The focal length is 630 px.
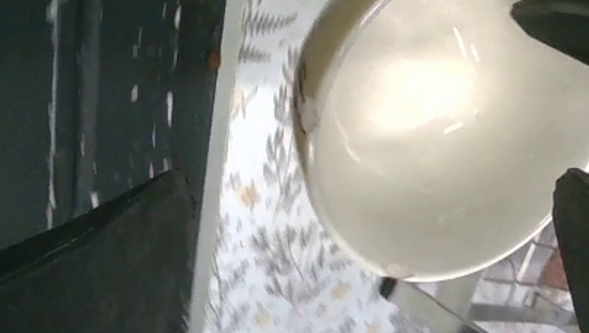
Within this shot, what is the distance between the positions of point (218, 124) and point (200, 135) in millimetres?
11

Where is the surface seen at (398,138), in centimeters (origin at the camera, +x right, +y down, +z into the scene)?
(3.9, -1.1, 23.0)

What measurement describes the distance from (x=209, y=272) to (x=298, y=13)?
164mm

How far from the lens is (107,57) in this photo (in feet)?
1.005

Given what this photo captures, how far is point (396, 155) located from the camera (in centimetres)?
23.1

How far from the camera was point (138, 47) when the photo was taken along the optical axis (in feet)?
1.029

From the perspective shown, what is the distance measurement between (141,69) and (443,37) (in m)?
0.162

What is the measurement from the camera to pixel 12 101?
0.944 feet

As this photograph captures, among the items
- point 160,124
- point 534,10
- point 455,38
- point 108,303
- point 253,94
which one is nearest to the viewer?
point 108,303

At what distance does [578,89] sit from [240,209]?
0.745 feet

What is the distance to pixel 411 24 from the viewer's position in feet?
0.696

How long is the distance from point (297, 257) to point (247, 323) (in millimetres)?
53

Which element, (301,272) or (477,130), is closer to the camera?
(477,130)

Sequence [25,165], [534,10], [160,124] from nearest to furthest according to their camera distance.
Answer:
[534,10] < [25,165] < [160,124]

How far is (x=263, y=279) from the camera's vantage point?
427 millimetres

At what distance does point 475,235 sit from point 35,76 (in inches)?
7.87

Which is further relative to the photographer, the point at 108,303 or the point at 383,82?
the point at 383,82

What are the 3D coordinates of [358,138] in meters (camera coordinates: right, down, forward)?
(0.023, -0.010, 0.222)

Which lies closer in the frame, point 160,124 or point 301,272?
point 160,124

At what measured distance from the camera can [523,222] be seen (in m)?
0.224

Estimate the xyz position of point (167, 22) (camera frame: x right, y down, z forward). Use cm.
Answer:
(-6.2, -7.2, 31.7)

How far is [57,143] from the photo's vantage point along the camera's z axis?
308mm

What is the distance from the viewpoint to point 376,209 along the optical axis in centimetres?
22.0
